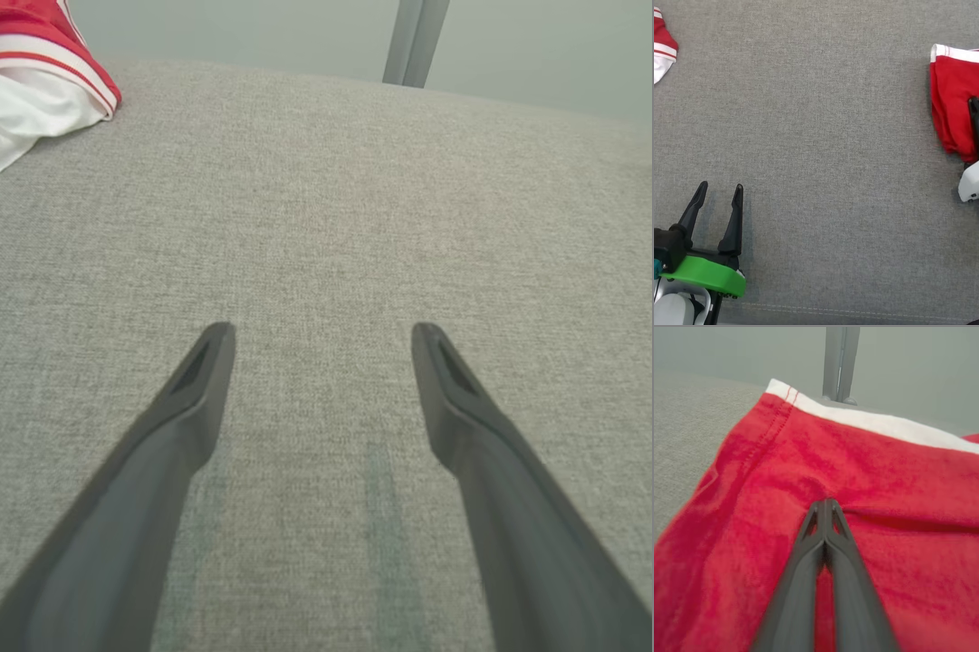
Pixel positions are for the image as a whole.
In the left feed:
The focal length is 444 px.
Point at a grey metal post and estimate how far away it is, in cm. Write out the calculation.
Location: (416, 40)
Edge pixels: (392, 36), (436, 45)
Span in the image = sqrt((436 - 392)**2 + (45 - 36)**2) = 45 px
Physical span ~ 6.7 cm
Distance = focal length * physical span / span in the image = 444 * 6.7 / 45 = 66.1 cm
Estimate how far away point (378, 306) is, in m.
0.170
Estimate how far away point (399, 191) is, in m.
0.224
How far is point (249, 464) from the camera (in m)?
0.127
